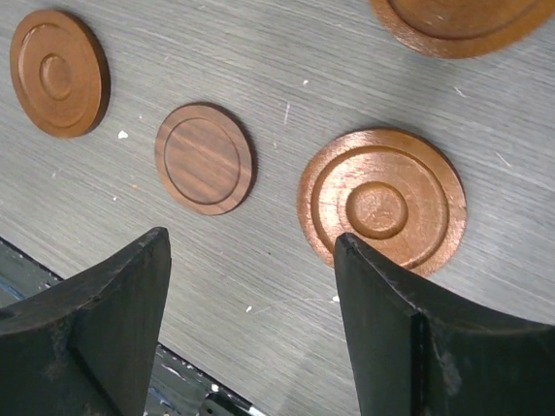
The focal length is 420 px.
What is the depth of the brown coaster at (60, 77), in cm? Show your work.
True span ≈ 10.6 cm
Edge pixels: (45, 10), (73, 136)
Span in the image = √((73 − 45)² + (136 − 10)²) = 129 px
Distance = focal length × true span ÷ span in the image = 420 × 10.6 ÷ 129 = 34.5 cm
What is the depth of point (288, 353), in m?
0.357
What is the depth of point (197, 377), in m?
0.412
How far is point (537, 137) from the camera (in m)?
0.237
